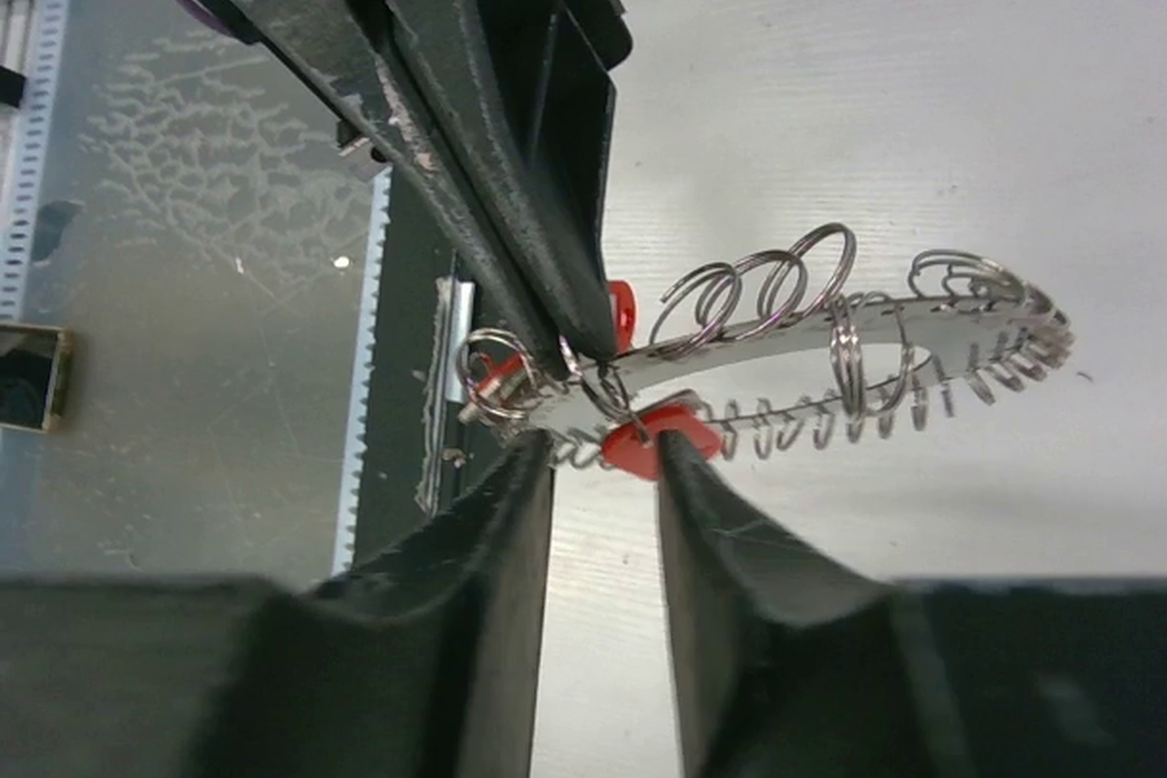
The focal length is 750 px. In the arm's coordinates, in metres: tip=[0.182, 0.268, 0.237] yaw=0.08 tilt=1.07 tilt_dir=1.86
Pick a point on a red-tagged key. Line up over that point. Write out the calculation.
Red-tagged key: at (623, 447)
Where the gripper would land: (613, 444)
Gap right in the image ~ 0.001 m
Gap up in the image ~ -0.001 m
Image right, in the arm's axes = (cos(yaw), sin(yaw)) = (cos(0.08), sin(0.08)) = (0.997, 0.080)
Image up, in the arm's axes = (-sin(yaw), cos(yaw)) = (-0.080, 0.997)
Move = gap right * image right + gap up * image up = 0.001 * (0.997, 0.080) + (-0.001) * (-0.080, 0.997) = (0.001, -0.001) m
Goal = tip + move = (0.182, 0.268) + (0.001, -0.001) = (0.183, 0.267) m
Distance to move = sqrt(0.001**2 + (-0.001)**2) = 0.001 m
Lined up before moving (within 0.02 m)? 0.001 < 0.02, so yes
